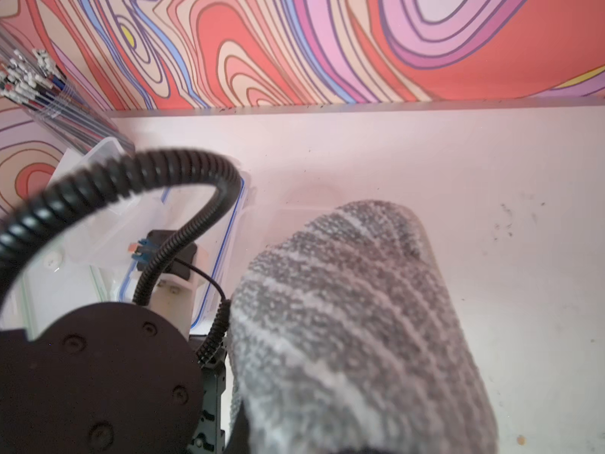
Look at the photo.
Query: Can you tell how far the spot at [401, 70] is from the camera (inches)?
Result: Approximately 16.6 inches
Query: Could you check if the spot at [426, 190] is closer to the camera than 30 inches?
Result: Yes
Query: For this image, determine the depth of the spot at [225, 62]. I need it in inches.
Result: Approximately 17.1 inches
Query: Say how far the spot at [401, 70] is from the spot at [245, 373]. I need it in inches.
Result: Approximately 18.7 inches
